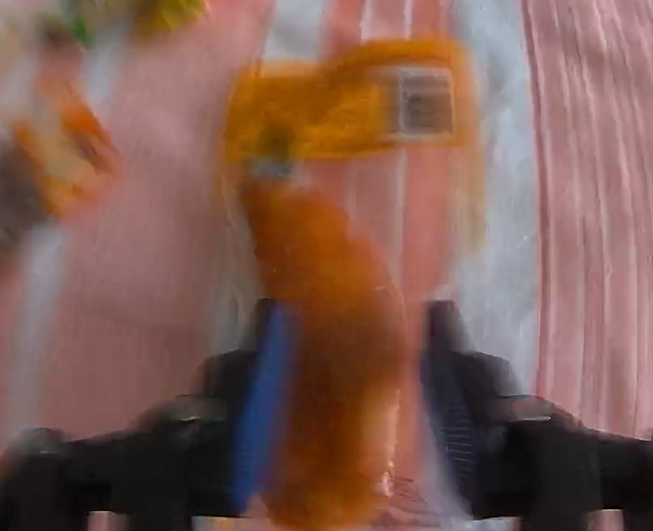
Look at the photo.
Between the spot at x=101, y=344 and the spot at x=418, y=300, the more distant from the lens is the spot at x=101, y=344.
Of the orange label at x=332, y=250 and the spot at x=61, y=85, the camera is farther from the spot at x=61, y=85.
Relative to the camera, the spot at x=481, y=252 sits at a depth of 16.1 centimeters.
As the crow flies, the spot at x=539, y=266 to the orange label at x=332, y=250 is 6.8 centimeters.
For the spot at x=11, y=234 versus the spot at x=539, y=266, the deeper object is the spot at x=11, y=234.
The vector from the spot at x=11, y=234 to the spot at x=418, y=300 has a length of 22.6 centimeters.
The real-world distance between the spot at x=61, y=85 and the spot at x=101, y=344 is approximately 16.9 centimeters.
